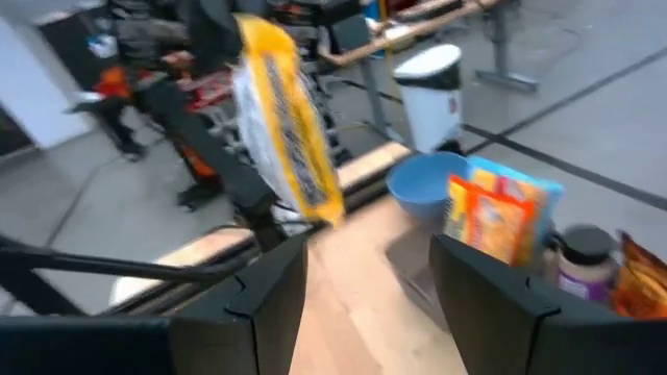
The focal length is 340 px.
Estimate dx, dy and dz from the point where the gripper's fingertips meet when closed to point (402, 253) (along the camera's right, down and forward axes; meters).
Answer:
(0.091, 0.076, 0.389)

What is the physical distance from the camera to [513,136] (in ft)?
7.456

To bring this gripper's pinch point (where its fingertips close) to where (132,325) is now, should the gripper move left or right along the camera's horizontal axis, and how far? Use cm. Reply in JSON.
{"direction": "left", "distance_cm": 3.1}

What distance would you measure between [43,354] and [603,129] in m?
2.649

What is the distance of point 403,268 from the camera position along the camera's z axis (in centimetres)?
50.9

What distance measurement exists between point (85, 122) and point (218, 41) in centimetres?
561.7

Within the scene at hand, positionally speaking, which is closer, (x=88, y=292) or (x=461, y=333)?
(x=461, y=333)

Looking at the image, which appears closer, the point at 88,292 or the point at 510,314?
the point at 510,314

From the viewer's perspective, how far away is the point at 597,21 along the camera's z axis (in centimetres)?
339.8

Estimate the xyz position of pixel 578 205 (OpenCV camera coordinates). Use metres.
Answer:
(1.203, 0.079, 1.637)

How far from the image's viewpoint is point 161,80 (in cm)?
58.2

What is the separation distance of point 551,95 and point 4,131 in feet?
20.846

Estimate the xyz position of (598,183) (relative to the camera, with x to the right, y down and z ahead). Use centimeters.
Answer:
(135.7, -3.0, 170.7)

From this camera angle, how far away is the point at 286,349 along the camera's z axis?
80mm

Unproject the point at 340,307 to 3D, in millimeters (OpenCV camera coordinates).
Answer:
(9, 186, 527)

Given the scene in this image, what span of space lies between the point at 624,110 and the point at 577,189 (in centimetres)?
87.9

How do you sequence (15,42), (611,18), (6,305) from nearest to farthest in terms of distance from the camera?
1. (6,305)
2. (611,18)
3. (15,42)

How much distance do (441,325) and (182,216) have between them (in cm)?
254.4

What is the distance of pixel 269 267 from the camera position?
0.079m

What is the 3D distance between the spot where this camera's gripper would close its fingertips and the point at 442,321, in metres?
0.373

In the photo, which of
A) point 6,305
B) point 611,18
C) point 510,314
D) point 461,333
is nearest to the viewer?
point 510,314

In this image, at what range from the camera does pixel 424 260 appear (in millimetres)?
526

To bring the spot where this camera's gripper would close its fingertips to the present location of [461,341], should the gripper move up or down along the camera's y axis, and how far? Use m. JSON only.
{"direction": "down", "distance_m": 0.020}

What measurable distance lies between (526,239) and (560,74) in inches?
119.37

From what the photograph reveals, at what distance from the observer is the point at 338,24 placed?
209.9 centimetres

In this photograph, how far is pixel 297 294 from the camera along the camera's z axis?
90mm

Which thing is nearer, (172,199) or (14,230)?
(172,199)
